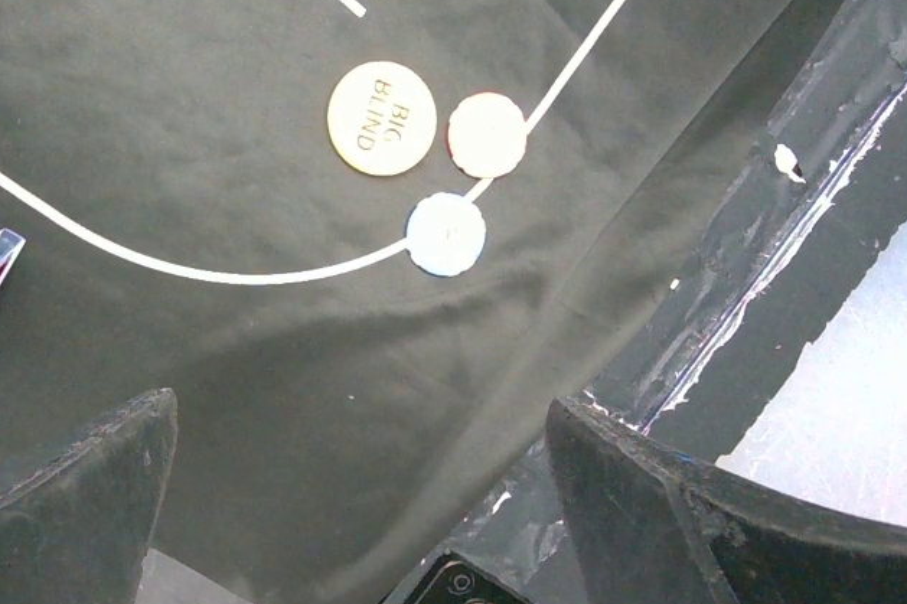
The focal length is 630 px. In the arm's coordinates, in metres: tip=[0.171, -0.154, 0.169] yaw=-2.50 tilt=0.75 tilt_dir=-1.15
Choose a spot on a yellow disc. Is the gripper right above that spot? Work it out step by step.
Yellow disc: at (381, 103)
Spot straight below the gripper: (297, 321)
Offset right in the picture ~ 0.038 m
Offset up in the picture ~ 0.101 m
Picture right, in the arm's axes = (cos(yaw), sin(yaw)) = (cos(-2.50), sin(-2.50)) = (-0.801, -0.598)
Picture up, in the arm's axes = (-sin(yaw), cos(yaw)) = (0.598, -0.801)
Move = offset right * picture right + offset up * picture up = 0.038 * (-0.801, -0.598) + 0.101 * (0.598, -0.801) = (0.030, -0.104) m
Target = tip + move = (0.171, -0.154) + (0.030, -0.104) = (0.201, -0.258) m
Length of the move = sqrt(0.030**2 + (-0.104)**2) = 0.108 m
Lined up (within 0.02 m)? 0.108 >= 0.02, so no
